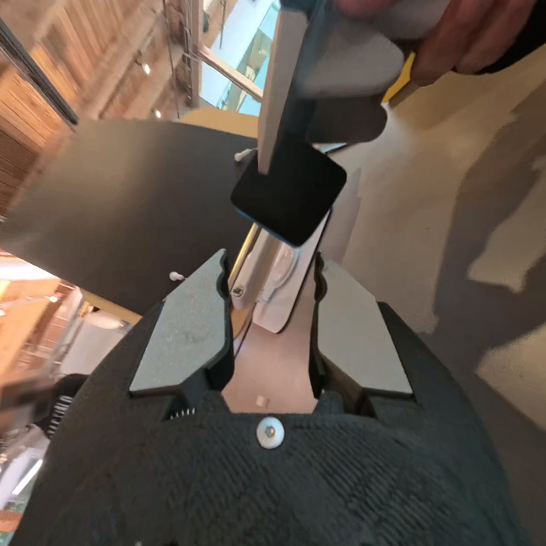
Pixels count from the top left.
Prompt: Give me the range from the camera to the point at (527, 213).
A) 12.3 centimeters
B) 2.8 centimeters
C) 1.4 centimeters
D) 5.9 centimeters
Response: A

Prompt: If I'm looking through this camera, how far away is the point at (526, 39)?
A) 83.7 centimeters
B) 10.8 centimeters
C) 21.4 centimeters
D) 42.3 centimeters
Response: B

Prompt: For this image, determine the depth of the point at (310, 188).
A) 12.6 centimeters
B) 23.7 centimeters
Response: A

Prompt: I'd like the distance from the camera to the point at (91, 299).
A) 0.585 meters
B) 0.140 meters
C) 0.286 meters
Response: C

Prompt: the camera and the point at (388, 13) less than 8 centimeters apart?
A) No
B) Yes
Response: A

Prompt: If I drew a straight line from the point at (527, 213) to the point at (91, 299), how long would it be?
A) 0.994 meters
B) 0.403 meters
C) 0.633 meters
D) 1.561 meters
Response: B

